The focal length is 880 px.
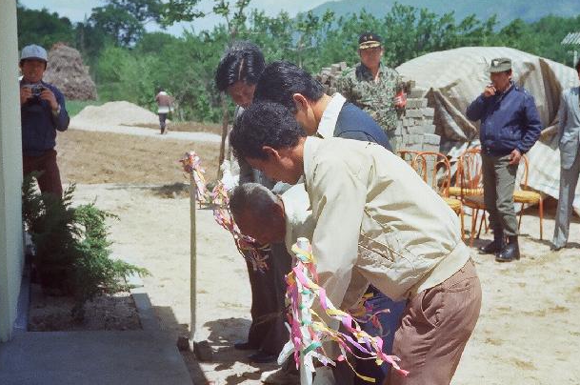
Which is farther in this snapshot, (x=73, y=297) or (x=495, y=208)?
(x=495, y=208)

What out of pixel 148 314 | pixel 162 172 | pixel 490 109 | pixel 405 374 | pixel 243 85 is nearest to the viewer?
pixel 405 374

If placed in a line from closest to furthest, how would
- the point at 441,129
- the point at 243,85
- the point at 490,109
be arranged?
the point at 243,85, the point at 490,109, the point at 441,129

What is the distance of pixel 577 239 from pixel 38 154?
590 centimetres

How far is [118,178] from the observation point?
51.5 feet

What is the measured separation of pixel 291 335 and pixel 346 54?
19.0 meters

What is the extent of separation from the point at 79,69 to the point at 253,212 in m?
45.2

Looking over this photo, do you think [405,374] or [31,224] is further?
[31,224]

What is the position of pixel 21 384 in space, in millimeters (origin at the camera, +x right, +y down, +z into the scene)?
(-1382, 988, 4620)

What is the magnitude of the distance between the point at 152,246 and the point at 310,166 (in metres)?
6.72

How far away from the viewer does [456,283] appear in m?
3.11

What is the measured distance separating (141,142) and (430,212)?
66.2ft

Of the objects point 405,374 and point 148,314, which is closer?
point 405,374

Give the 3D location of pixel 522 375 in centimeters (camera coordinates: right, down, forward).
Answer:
(147, 116, 556)

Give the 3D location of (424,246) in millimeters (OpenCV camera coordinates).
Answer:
(469, 188, 3075)

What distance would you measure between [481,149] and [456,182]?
1728mm

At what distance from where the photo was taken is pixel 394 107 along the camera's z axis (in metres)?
10.3

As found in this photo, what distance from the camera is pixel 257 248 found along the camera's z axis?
4.88m

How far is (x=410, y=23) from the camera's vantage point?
1945 cm

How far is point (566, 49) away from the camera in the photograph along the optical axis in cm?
5107

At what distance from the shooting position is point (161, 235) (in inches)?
400

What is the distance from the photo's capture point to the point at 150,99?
3764 centimetres

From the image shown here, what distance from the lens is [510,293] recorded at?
25.1 ft
